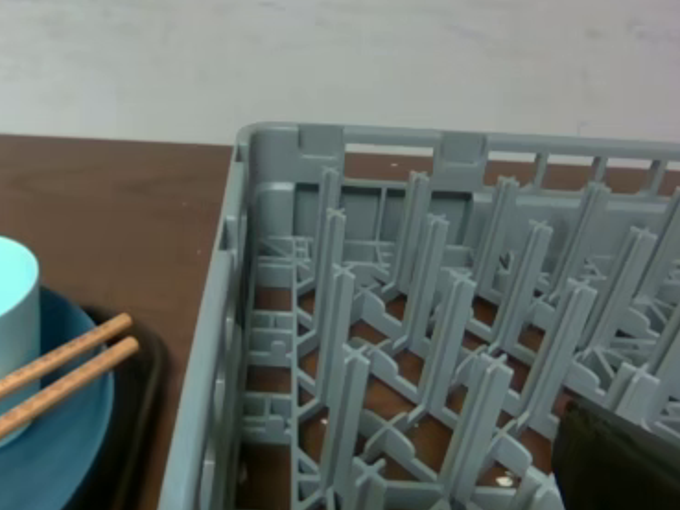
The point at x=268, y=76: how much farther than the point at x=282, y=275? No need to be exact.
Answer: 6 in.
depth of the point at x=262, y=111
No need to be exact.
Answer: 23 in.
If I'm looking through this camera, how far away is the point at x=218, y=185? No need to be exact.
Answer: 21 in.
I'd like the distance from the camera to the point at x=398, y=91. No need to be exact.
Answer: 23 in.
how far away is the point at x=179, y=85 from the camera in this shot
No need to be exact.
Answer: 22 in.
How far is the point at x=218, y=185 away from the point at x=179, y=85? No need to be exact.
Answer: 5 in.
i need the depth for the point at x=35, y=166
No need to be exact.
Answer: 20 in.
